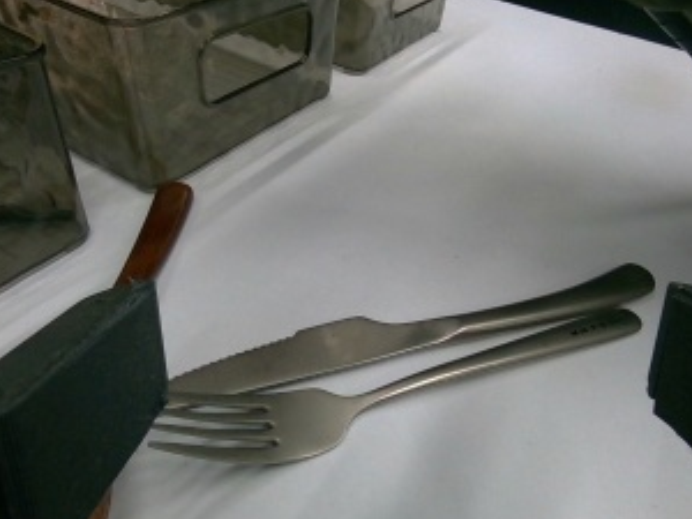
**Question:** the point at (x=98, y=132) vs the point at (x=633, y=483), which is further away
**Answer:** the point at (x=98, y=132)

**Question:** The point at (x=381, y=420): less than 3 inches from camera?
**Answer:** no

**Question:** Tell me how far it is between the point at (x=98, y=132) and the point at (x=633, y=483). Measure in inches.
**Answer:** 9.8 inches

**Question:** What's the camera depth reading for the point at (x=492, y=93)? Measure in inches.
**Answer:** 14.1 inches

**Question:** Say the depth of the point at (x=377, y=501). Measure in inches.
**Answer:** 5.6 inches

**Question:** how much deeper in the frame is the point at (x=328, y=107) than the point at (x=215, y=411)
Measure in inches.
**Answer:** 6.2 inches

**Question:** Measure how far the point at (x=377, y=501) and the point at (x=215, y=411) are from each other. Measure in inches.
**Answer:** 2.2 inches

